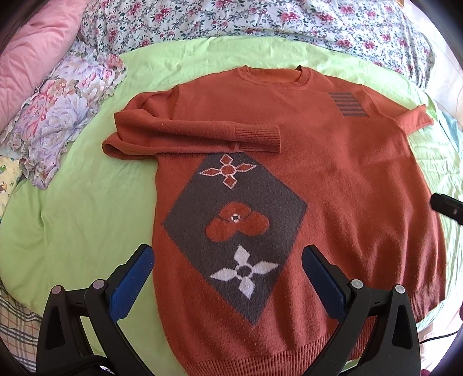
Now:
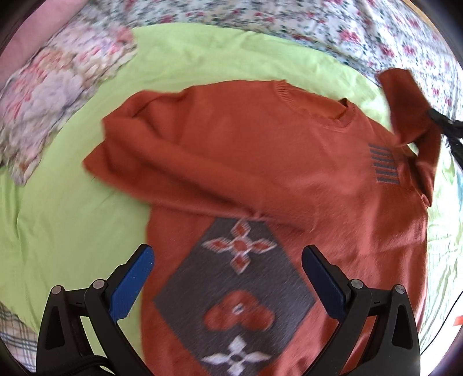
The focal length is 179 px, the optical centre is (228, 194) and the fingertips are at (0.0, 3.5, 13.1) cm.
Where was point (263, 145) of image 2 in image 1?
[234, 107]
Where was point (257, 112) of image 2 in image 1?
[226, 90]
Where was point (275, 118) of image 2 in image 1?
[242, 91]
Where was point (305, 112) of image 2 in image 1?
[266, 82]
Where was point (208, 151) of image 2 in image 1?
[194, 118]
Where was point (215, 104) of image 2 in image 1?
[195, 92]
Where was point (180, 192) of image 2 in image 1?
[176, 143]
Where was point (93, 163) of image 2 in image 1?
[110, 142]
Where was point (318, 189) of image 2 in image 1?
[285, 126]
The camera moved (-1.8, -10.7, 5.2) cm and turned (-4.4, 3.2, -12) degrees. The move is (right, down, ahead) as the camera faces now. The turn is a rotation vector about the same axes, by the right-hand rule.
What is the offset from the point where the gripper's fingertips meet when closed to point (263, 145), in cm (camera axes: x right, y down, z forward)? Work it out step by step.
Same point in image 1: (234, 107)
Lens distortion: too large to triangulate
Depth: about 22.9 cm
Right of the camera: about 4.7 cm
Down from the camera: about -6.5 cm
From the fingertips = (right, down, depth) - fingertips = (4.7, -6.5, 22.9) - (0.0, 3.5, 13.1) = (4.7, -10.0, 9.8) cm
Between the fingers? no
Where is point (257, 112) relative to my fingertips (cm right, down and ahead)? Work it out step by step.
Same point in image 1: (226, 90)
Lens distortion: too large to triangulate
Depth: about 25.1 cm
Right of the camera: about 4.4 cm
Down from the camera: about -12.5 cm
From the fingertips = (right, down, depth) - fingertips = (4.4, -12.5, 25.1) - (0.0, 3.5, 13.1) = (4.4, -16.0, 12.0) cm
Between the fingers? no
